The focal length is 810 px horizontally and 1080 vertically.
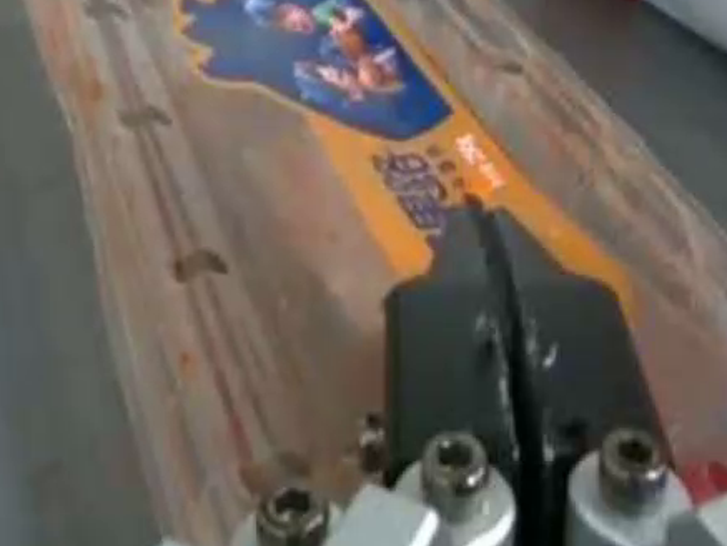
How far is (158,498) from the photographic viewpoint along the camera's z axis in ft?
0.470

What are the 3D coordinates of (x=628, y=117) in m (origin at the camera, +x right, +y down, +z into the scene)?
(0.092, -0.040, 0.274)

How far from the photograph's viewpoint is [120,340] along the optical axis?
16.7 cm

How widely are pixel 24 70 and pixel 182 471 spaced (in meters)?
0.118

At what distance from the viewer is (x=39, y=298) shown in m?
0.166

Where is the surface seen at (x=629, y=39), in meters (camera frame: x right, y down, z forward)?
(0.110, -0.072, 0.327)

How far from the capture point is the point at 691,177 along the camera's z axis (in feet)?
0.834

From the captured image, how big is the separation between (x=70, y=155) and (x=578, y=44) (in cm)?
19.4

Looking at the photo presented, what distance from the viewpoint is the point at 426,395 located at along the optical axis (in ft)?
0.333

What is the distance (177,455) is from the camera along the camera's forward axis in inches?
5.91

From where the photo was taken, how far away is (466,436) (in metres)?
0.091

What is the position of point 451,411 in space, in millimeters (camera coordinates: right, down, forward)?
(11, 13, 98)

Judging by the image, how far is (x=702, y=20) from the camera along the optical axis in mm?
324

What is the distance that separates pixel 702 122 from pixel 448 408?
0.222 meters

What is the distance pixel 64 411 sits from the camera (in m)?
0.148
